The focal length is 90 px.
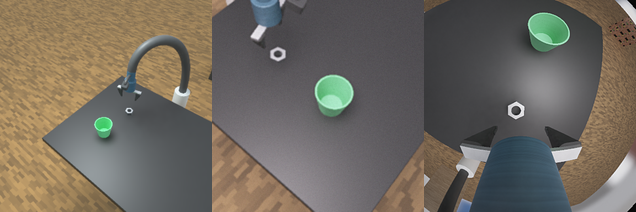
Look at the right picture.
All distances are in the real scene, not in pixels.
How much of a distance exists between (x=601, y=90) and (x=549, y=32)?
138.3cm

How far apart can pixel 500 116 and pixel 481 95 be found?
78 millimetres

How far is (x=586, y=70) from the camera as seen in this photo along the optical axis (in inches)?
9.46

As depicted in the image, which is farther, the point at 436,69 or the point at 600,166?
the point at 600,166

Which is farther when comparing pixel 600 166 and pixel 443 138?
pixel 600 166

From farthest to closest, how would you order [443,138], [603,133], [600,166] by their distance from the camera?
[600,166], [603,133], [443,138]

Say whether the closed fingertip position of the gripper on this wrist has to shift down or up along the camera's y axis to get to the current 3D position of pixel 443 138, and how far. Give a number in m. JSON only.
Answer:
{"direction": "down", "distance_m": 0.097}

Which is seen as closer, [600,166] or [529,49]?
[529,49]

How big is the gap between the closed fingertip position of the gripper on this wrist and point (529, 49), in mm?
198

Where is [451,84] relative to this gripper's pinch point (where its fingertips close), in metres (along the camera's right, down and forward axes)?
(-0.222, -0.099, 0.067)

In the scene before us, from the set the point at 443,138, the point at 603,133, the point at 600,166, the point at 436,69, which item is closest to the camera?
the point at 436,69

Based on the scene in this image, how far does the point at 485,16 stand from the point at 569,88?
347 millimetres

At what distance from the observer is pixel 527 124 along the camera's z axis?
0.254 metres

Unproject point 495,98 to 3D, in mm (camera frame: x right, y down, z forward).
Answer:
(-90, -20, 230)

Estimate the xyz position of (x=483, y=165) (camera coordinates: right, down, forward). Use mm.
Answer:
(-727, 972, 1157)

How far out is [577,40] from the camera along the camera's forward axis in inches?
8.57

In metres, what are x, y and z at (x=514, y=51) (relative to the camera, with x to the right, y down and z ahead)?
(-0.037, -0.143, 0.210)

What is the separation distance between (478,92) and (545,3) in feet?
1.249

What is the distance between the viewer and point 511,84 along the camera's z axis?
0.228 meters

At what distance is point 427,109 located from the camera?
0.203m

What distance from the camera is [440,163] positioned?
109.5 cm

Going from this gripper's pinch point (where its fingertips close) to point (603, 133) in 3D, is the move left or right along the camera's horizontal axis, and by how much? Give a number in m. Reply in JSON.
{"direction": "right", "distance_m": 1.365}

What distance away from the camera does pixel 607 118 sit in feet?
4.005

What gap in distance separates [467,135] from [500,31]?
0.333m

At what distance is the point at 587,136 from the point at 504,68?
152.3 centimetres

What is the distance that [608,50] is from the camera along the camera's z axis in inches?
38.70

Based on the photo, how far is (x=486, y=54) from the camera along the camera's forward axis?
7.97 inches
